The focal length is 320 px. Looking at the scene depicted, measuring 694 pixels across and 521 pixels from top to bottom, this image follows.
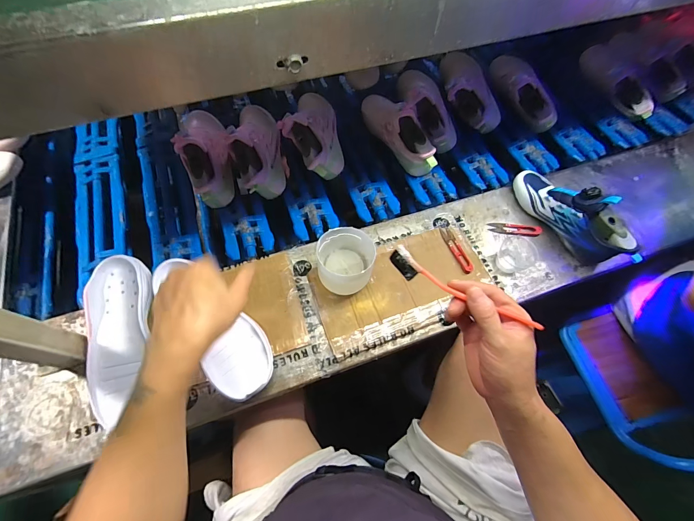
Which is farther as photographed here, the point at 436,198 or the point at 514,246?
the point at 436,198

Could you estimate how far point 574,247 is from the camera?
0.60 meters

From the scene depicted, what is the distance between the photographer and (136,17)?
0.864 feet

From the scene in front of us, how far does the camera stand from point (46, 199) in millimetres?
669

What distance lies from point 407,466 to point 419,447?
0.116 ft

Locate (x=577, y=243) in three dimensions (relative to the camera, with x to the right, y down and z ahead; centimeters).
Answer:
(42.3, -3.1, 58.5)

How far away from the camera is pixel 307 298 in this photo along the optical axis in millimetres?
556

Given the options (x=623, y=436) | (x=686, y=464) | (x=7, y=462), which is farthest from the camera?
(x=623, y=436)

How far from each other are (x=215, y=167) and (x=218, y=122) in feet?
0.57

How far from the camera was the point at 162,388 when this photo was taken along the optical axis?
28.6cm

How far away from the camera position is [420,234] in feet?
2.02

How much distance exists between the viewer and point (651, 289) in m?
0.72

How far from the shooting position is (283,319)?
0.53 meters

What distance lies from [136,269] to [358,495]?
464 mm

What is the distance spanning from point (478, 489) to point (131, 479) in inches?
15.84

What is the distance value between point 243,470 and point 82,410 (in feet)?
0.85

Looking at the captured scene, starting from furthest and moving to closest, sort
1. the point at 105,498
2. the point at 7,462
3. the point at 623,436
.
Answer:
1. the point at 623,436
2. the point at 7,462
3. the point at 105,498

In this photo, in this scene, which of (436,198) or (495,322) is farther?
(436,198)

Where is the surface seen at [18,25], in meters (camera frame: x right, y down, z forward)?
(-0.259, -0.185, 0.251)

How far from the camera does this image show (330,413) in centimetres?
113.1

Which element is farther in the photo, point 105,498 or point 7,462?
point 7,462

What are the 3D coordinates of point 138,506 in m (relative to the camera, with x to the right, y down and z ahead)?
(-0.178, 0.211, 0.273)

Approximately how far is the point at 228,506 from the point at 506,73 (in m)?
1.13
